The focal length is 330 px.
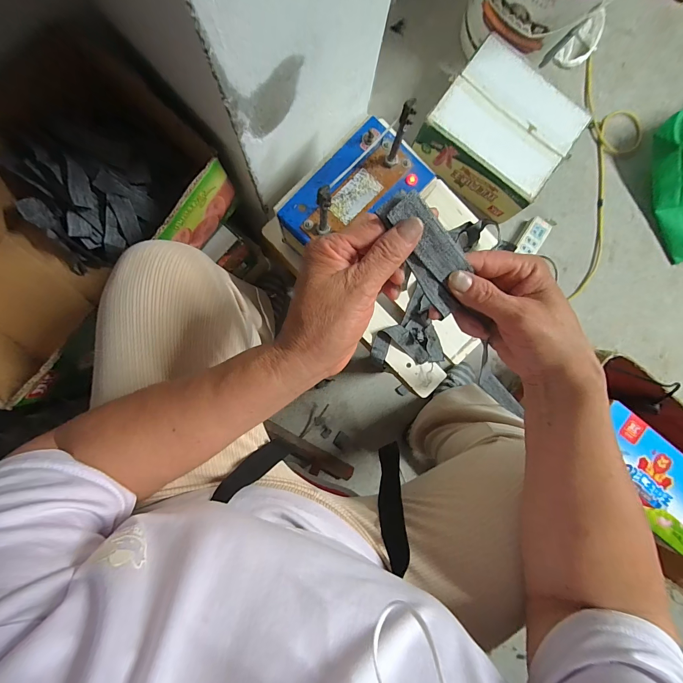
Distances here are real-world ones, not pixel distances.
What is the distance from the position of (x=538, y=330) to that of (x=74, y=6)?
1.919ft

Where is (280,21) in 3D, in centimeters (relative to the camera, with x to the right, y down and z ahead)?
(-5.1, -27.1, 28.0)

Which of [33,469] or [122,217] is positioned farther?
[122,217]

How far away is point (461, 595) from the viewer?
1.068 feet

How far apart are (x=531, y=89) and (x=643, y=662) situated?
92.5cm

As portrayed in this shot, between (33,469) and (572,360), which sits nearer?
(33,469)

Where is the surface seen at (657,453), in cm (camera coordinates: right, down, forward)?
(57.7, 20.4, 60.4)

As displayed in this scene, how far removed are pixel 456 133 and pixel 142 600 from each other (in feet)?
2.85

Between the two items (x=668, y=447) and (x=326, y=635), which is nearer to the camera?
(x=326, y=635)

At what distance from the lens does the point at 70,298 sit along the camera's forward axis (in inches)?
19.31

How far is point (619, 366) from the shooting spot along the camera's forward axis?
62.9cm

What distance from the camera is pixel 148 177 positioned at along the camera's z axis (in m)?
0.45

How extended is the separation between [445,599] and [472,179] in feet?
2.61

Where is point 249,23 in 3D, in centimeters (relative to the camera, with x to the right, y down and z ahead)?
(-7.2, -24.9, 25.8)

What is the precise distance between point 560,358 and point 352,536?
25.5cm

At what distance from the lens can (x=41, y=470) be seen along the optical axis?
21.3 centimetres

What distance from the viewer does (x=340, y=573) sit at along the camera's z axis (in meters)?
0.23

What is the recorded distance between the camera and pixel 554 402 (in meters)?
0.27

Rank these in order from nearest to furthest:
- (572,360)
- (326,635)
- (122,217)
(326,635) → (572,360) → (122,217)

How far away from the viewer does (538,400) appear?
0.28 meters

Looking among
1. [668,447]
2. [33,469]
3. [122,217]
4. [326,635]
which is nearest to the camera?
[326,635]

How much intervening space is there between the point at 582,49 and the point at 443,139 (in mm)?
527

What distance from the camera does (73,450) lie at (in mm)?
234
